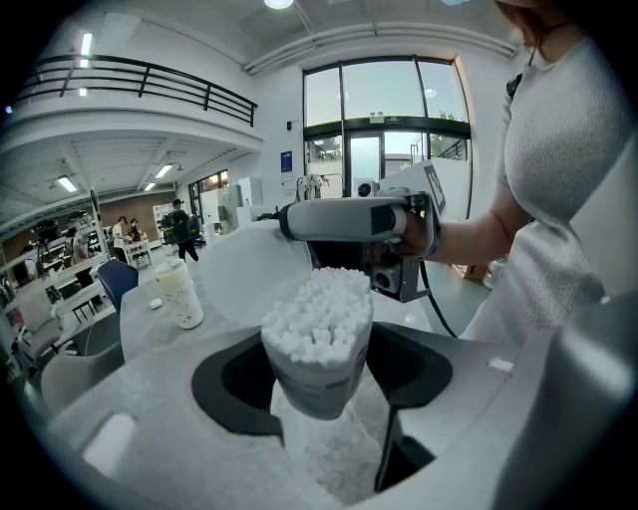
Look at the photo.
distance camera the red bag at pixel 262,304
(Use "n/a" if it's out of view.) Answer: n/a
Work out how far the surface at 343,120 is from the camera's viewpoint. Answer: 2.52m
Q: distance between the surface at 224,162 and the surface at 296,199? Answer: 2.78m
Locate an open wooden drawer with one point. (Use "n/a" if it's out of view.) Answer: n/a
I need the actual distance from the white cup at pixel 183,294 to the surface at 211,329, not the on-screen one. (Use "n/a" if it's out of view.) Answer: 0.12m
